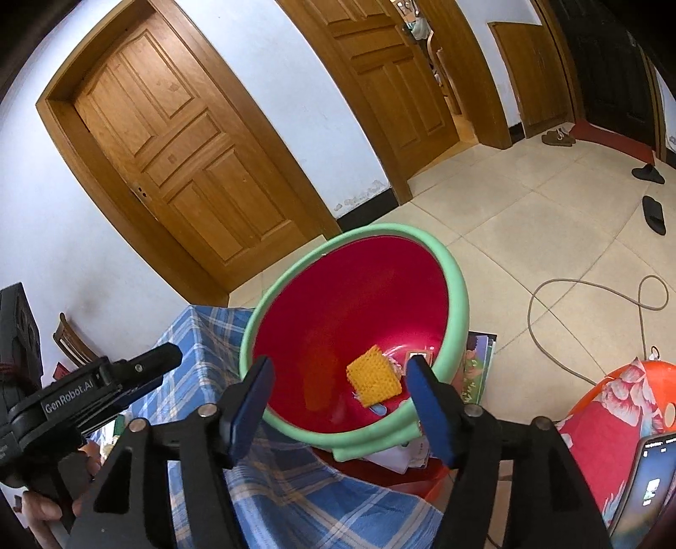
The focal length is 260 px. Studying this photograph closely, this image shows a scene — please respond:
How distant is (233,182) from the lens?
1257 mm

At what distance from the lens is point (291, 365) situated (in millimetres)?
332

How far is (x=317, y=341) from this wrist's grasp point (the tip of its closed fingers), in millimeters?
255

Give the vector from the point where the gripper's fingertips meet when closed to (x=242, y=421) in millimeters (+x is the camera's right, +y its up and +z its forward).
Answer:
(-33, -6, -55)

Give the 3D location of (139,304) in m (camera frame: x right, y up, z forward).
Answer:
(-1.246, -0.068, 1.275)

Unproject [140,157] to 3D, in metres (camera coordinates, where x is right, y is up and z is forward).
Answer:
(-1.127, 0.779, 1.001)

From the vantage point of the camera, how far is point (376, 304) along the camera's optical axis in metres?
0.383

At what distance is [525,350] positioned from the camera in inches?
22.14

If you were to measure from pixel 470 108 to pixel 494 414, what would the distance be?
1855 millimetres

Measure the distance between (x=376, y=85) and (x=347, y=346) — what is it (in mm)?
1513

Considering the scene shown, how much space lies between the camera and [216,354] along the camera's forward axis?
13.69 inches

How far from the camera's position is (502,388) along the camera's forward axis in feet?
1.768

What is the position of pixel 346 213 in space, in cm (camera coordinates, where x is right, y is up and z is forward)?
(4.4, 42.0, 131.5)

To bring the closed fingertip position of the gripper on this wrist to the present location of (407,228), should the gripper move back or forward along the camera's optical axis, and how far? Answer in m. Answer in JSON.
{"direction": "forward", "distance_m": 0.122}

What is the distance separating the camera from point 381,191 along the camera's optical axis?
128.4 cm

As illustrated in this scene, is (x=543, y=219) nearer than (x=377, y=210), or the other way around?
(x=543, y=219)

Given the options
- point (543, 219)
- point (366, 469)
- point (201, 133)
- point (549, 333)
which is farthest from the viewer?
point (201, 133)

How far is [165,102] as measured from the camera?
86.1 cm

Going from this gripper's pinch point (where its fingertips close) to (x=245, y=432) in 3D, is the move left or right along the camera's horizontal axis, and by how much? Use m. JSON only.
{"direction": "left", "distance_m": 0.033}

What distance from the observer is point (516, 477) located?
0.052 m

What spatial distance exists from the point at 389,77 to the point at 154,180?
4.998 ft

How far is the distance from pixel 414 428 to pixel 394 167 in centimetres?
130.3

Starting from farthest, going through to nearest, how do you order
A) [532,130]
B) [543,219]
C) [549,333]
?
[532,130], [543,219], [549,333]

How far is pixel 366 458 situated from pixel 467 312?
0.320 metres

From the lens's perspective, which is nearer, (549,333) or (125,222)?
(549,333)

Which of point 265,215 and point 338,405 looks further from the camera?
point 265,215

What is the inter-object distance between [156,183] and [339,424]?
5.089ft
